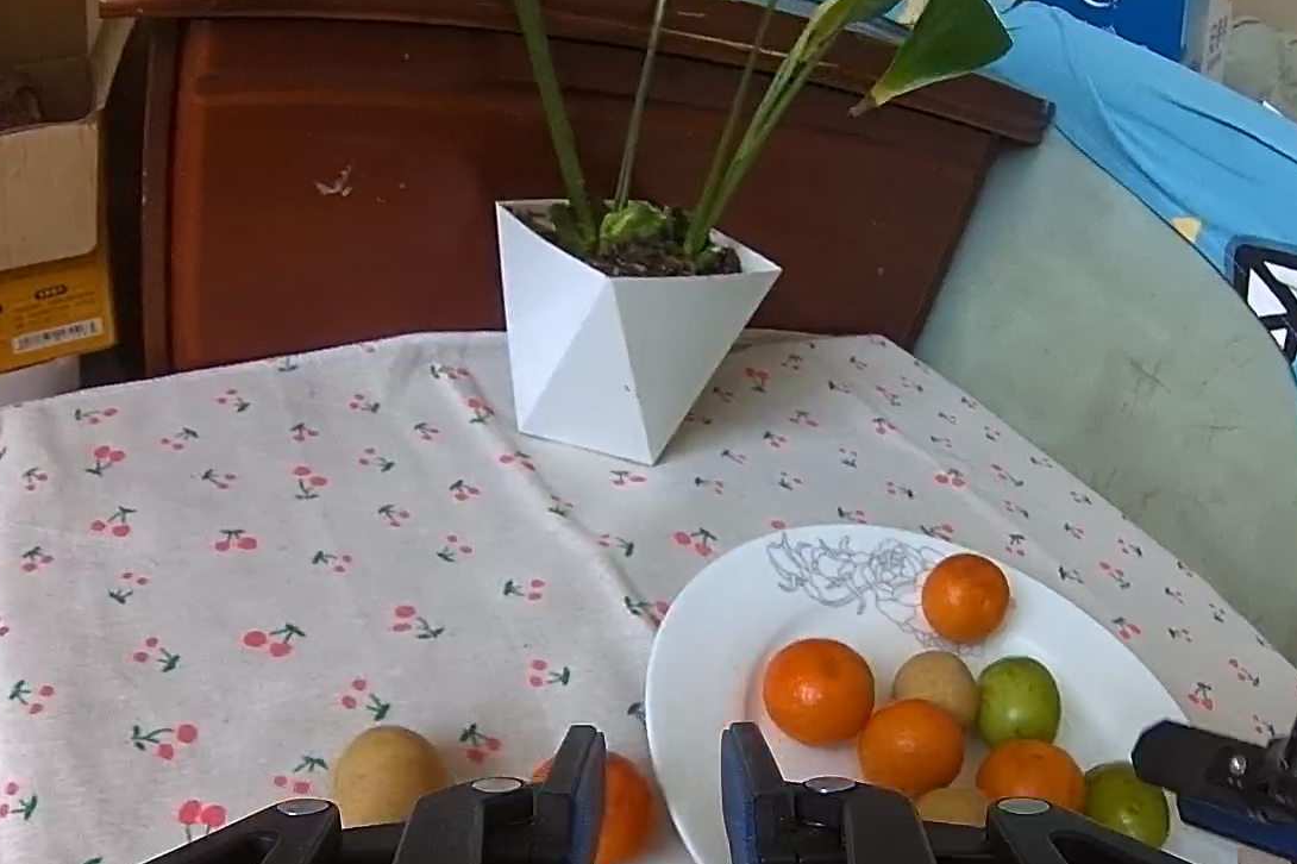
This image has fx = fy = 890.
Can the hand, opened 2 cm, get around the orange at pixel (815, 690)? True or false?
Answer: False
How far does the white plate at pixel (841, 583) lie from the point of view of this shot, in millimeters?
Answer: 302 mm or so.
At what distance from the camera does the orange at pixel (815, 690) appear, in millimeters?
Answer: That's 235 mm.
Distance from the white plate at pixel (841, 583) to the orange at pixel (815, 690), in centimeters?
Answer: 7.4 cm
